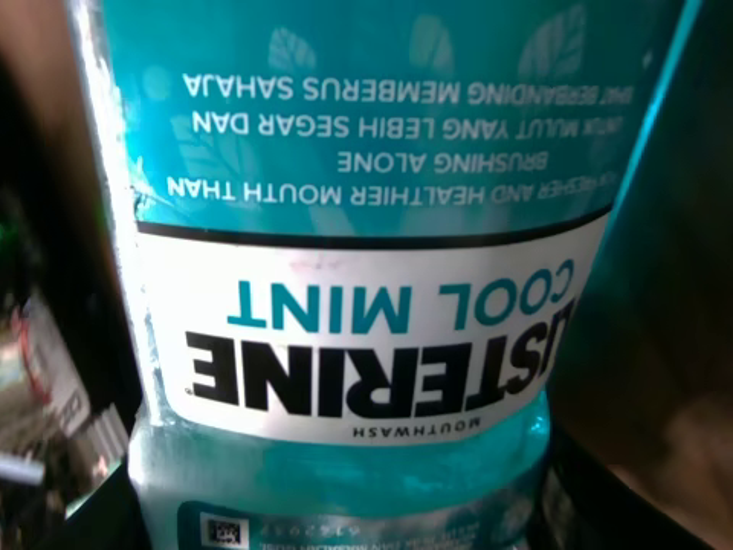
Q: does the surface at 645,161 sit closer to the lens than the surface at 202,208 does
Write 1 for yes and 0 for no.
A: 0
Q: What is the depth value of the surface at 297,506?
A: 6.7 cm
Q: Depth ordering question: the surface at 9,203 in front of the surface at 599,284 relative to the camera? Write 1 for yes and 0 for no.
A: 0
Q: Out of the surface at 468,332 and the surface at 660,350, which is closer in?
A: The surface at 468,332
